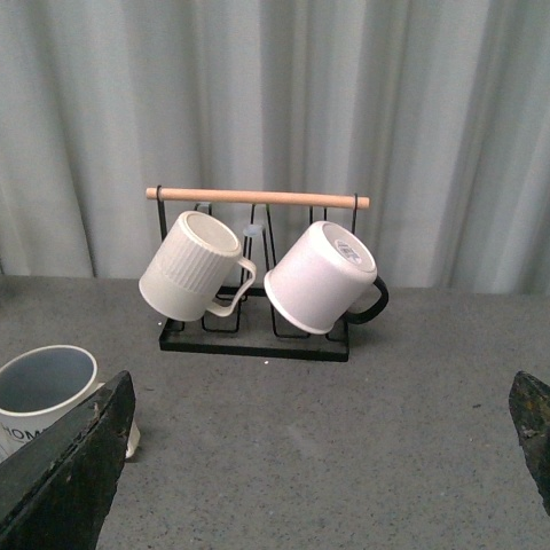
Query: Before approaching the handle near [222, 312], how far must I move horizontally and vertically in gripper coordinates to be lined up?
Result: Left: 7.0 cm, down: 22.5 cm.
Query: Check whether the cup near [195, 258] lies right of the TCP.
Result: No.
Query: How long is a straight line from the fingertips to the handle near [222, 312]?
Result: 43.0 cm.
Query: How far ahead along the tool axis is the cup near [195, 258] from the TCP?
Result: 33.4 cm.
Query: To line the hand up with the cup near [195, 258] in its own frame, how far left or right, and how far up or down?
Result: Left: 9.0 cm, down: 14.1 cm.
